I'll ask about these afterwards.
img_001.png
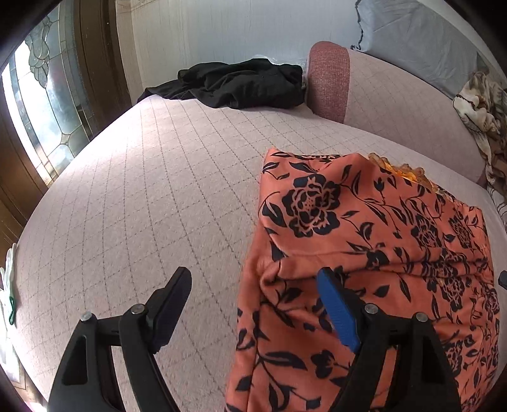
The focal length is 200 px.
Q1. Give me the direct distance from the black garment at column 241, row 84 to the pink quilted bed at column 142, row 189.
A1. roughly 28.8 cm

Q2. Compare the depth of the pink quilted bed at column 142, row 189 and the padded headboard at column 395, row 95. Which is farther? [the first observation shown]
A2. The more distant is the padded headboard.

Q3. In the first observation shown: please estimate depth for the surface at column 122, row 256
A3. 16.7 cm.

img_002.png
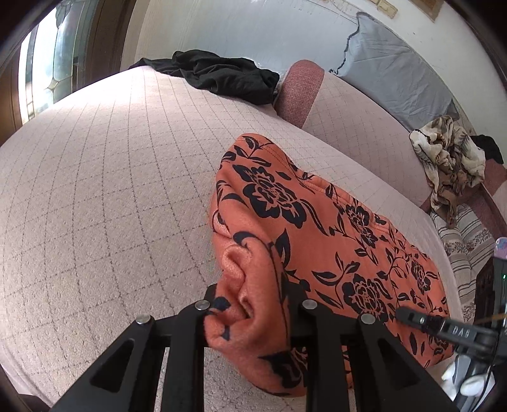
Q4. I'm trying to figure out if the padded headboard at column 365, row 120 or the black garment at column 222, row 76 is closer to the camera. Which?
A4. The black garment is nearer.

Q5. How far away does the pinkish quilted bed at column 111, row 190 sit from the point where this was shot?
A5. Roughly 15.6 cm.

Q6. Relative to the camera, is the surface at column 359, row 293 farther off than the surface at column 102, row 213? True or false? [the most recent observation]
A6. True

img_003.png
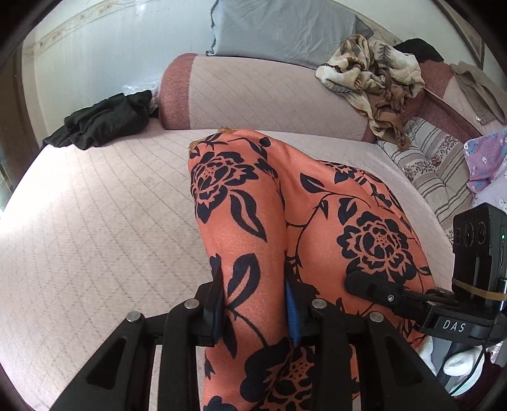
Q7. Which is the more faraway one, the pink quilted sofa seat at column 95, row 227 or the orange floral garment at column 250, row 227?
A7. The pink quilted sofa seat is the more distant one.

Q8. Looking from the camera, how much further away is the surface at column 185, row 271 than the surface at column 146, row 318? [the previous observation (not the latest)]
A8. 7.5 cm farther.

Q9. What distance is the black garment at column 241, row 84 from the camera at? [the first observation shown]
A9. The camera is 33.2 cm from the black garment at column 241, row 84.

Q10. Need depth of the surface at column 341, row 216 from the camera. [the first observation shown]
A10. Depth: 18.8 cm.

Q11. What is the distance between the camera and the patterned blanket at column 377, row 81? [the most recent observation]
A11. The depth is 48.1 cm.

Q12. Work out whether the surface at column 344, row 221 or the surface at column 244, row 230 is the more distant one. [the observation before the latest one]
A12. Looks like the surface at column 344, row 221.

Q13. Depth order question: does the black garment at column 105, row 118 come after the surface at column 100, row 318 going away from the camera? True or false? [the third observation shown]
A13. True

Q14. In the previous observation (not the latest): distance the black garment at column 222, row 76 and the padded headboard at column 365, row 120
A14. Around 43.7 cm, point to point.

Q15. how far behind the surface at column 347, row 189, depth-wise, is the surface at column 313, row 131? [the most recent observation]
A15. About 41.0 cm.

